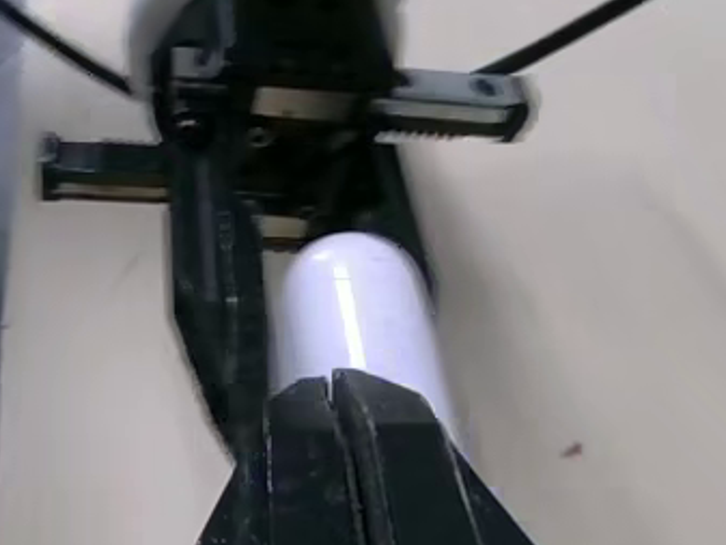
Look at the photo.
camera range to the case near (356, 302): 13 centimeters
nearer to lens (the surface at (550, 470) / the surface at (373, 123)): the surface at (373, 123)
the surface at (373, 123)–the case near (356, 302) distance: 6 centimeters
